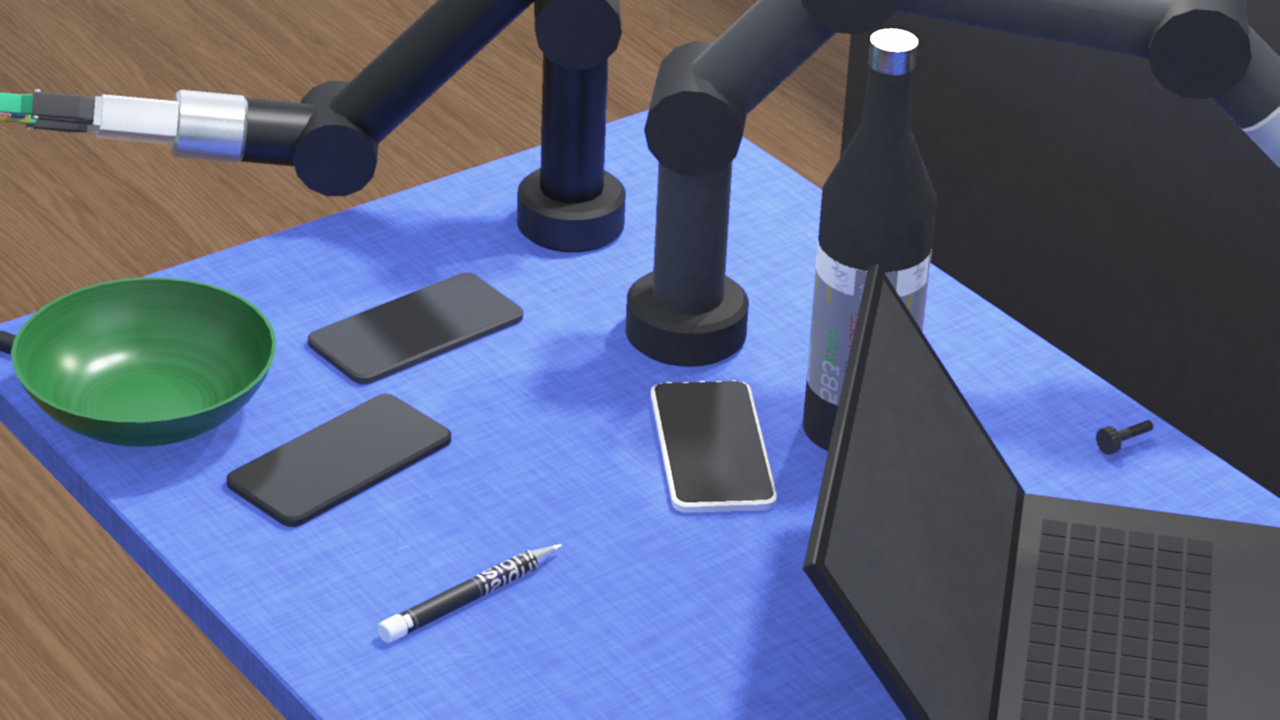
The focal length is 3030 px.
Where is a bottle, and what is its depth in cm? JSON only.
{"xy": [869, 226], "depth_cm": 196.5}
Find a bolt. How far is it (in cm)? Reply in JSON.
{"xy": [1115, 437], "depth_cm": 207.0}
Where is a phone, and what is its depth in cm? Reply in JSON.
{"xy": [414, 328], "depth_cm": 216.4}
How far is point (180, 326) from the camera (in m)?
2.127
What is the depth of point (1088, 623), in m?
1.907
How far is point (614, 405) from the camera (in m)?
2.108
